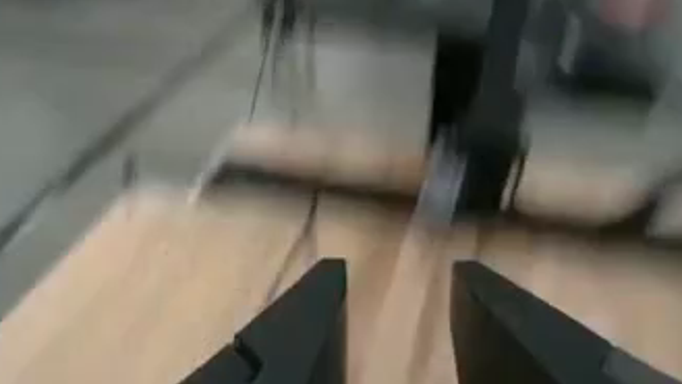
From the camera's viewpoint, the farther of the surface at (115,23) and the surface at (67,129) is the surface at (115,23).
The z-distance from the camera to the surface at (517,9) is 0.77m.
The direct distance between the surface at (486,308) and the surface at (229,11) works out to 3.56m.
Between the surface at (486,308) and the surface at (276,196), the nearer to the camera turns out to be the surface at (486,308).
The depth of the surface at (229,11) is 3.46m.
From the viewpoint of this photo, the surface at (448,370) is 0.62m away.
